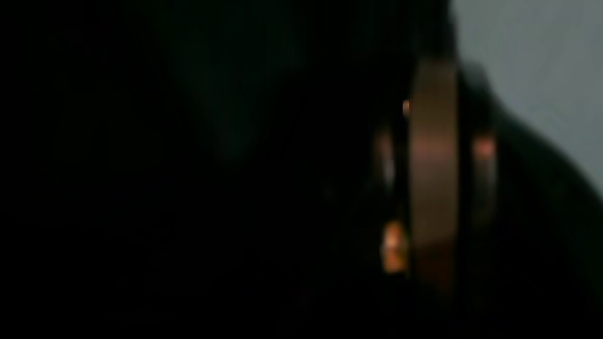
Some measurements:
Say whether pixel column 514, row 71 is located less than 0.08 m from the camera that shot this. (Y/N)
N
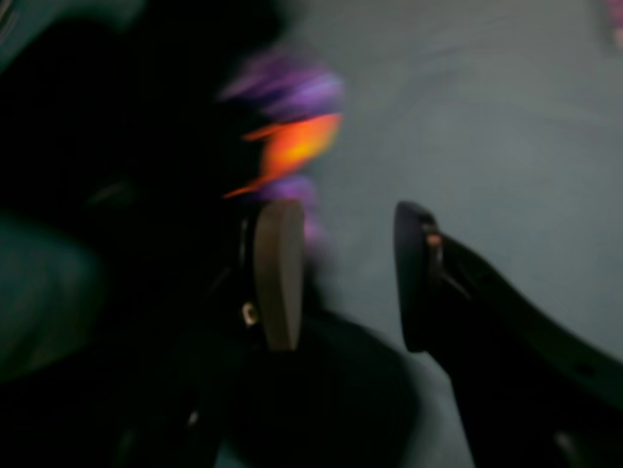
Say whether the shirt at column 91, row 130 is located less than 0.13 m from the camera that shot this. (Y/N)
N
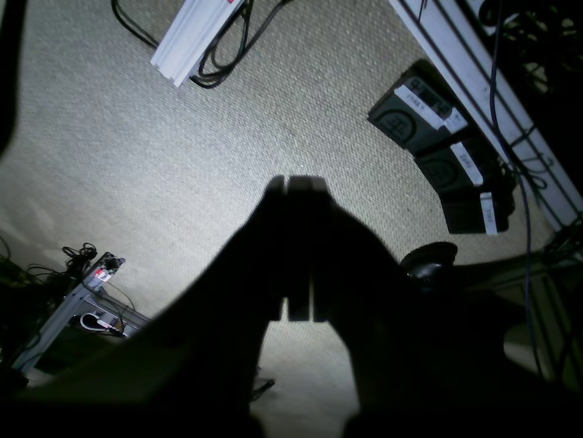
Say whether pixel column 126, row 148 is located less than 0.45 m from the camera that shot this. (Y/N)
N
